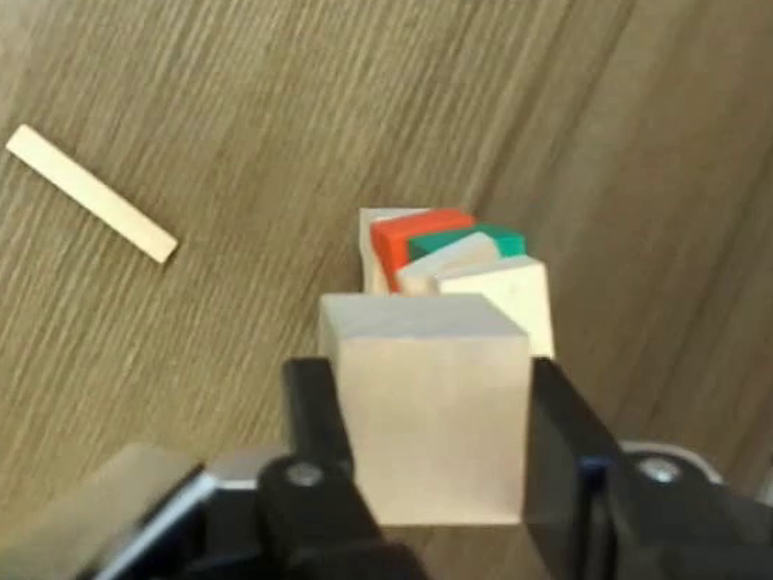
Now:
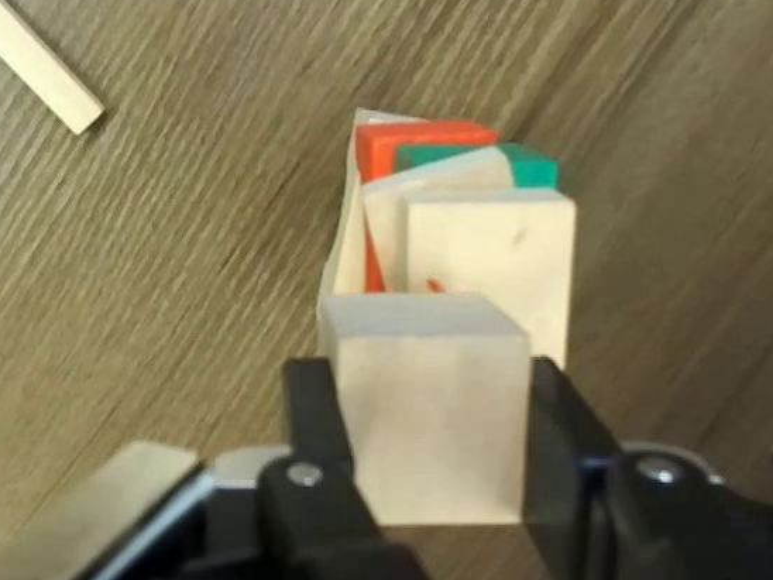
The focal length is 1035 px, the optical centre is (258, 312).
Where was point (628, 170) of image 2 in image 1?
[564, 219]
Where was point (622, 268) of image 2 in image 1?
[573, 292]
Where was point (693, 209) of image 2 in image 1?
[616, 240]
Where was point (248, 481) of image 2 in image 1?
on the gripper
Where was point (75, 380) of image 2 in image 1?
[179, 448]
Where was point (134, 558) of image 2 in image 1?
on the gripper
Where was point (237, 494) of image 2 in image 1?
on the gripper
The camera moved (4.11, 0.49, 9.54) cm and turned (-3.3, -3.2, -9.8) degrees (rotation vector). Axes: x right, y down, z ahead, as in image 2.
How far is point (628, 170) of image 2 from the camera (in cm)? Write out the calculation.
Same point in image 1: (564, 219)
Lens distortion: small
Without the rotation = (564, 219) rotated by (3.3, 3.2, 9.8) degrees = (646, 216)
Shift in y = 216 - 170 = 46 px
Pixels from centre = 216 - 312 = -96 px
Depth = (focal length × move down - pixels from centre × move ahead) / shift = (1035 × 0.49 - (-96) × 9.54) / 46 = (507.15 - (-915.84)) / 46 = 1422.99 / 46 = 30.9 cm
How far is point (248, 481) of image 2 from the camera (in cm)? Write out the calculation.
Same point in image 1: it moves with the camera, so can't triangulate
Depth ≈ 13.3 cm
